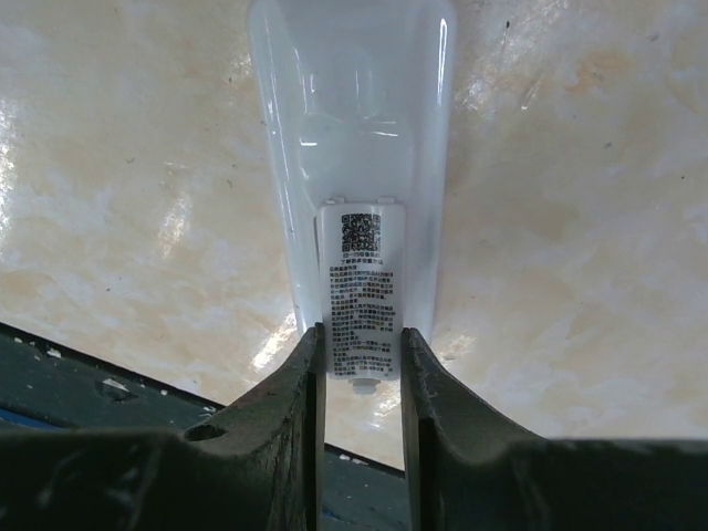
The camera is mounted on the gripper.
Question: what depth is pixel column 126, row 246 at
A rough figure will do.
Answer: ~17 centimetres

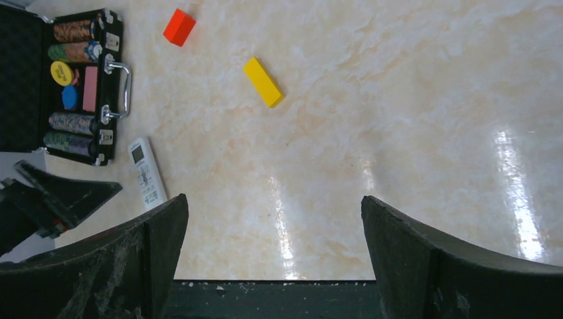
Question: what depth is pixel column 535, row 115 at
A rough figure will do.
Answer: ~27 centimetres

